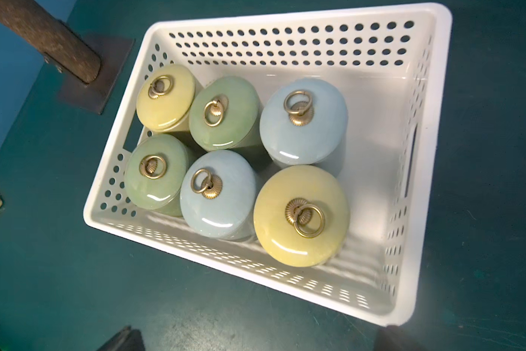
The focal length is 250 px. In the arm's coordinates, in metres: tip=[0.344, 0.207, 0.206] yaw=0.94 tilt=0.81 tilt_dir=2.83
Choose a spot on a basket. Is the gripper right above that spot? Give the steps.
Basket: pixel (377, 51)
Where the gripper would land: (310, 309)
Gap right in the picture ≈ 0.090 m
Gap up in the picture ≈ 0.249 m
Picture right, in the arm's axes = (cos(yaw), sin(yaw)) = (cos(0.94), sin(0.94)) = (0.590, 0.808)
Picture up, in the arm's axes = (-sin(yaw), cos(yaw)) = (-0.808, 0.590)
Move = gap right × picture right + gap up × picture up = 0.090 × (0.590, 0.808) + 0.249 × (-0.808, 0.590) = (-0.148, 0.220) m
New position = tip + move = (0.344, 0.207) + (-0.148, 0.220) = (0.196, 0.427) m
Distance to move = √((-0.148)² + 0.220²) = 0.265 m
Lined up (within 0.02 m)? 0.265 ≥ 0.02, so no
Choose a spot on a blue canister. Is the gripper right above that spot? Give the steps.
Blue canister: pixel (305, 118)
Where the gripper would land: (310, 309)
Gap right in the picture ≈ 0.014 m
Gap up in the picture ≈ 0.154 m
Picture right, in the arm's axes = (cos(yaw), sin(yaw)) = (cos(0.94), sin(0.94)) = (0.590, 0.808)
Picture up, in the arm's axes = (-sin(yaw), cos(yaw)) = (-0.808, 0.590)
Move = gap right × picture right + gap up × picture up = 0.014 × (0.590, 0.808) + 0.154 × (-0.808, 0.590) = (-0.116, 0.102) m
New position = tip + move = (0.344, 0.207) + (-0.116, 0.102) = (0.228, 0.309) m
Distance to move = √((-0.116)² + 0.102²) = 0.154 m
Lined up (within 0.02 m)? 0.154 ≥ 0.02, so no
